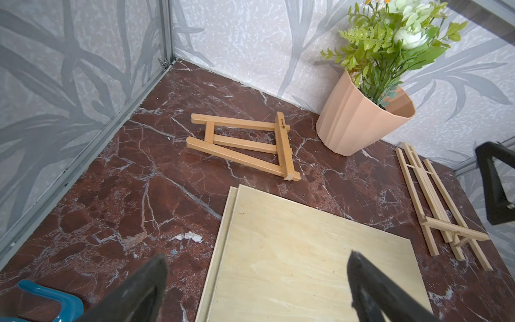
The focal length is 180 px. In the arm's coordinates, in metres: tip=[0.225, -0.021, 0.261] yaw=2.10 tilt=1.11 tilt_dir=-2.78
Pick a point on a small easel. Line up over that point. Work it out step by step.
Small easel: at (283, 170)
Spot straight below the gripper: (208, 285)
Offset right in the image ≈ 0.139 m
Offset up in the image ≈ 0.213 m
Image right, in the arm's axes = (cos(yaw), sin(yaw)) = (cos(2.10), sin(2.10)) = (-0.505, 0.863)
Image up, in the arm's axes = (-sin(yaw), cos(yaw)) = (-0.863, -0.505)
Move = offset right · image right + offset up · image up = 0.139 · (-0.505, 0.863) + 0.213 · (-0.863, -0.505) = (-0.254, 0.012) m
Goal = tip + move = (0.225, -0.021) + (-0.254, 0.012) = (-0.029, -0.009) m
Distance to move = √((-0.254)² + 0.012²) = 0.254 m
Lined up to begin with (within 0.02 m)? 0.254 ≥ 0.02, so no
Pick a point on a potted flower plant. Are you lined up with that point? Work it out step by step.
Potted flower plant: at (396, 38)
Spot straight below the gripper: (208, 285)
Offset right in the image ≈ 0.266 m
Offset up in the image ≈ 0.353 m
Image right, in the arm's axes = (cos(yaw), sin(yaw)) = (cos(2.10), sin(2.10)) = (-0.505, 0.863)
Image up, in the arm's axes = (-sin(yaw), cos(yaw)) = (-0.863, -0.505)
Move = offset right · image right + offset up · image up = 0.266 · (-0.505, 0.863) + 0.353 · (-0.863, -0.505) = (-0.439, 0.051) m
Goal = tip + move = (0.225, -0.021) + (-0.439, 0.051) = (-0.214, 0.030) m
Distance to move = √((-0.439)² + 0.051²) = 0.442 m
Lined up (within 0.02 m)? 0.442 ≥ 0.02, so no
